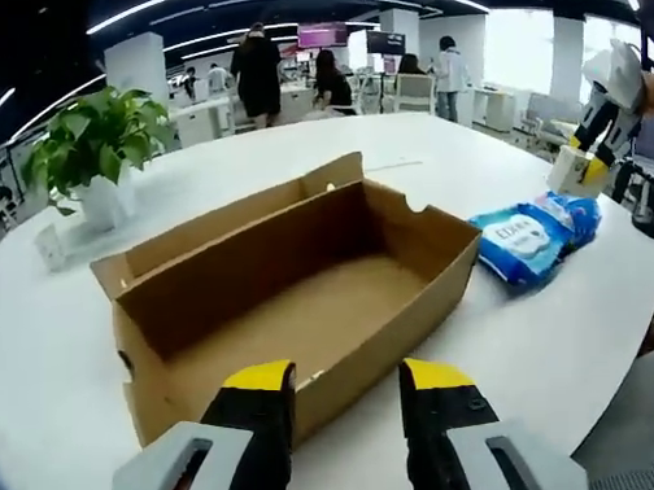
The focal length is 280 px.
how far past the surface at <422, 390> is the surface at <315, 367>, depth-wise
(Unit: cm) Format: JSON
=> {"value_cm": 14}
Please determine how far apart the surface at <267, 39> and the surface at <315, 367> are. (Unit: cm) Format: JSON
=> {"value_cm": 292}
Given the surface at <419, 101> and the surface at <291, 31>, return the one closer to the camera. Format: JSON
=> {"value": "surface at <419, 101>"}
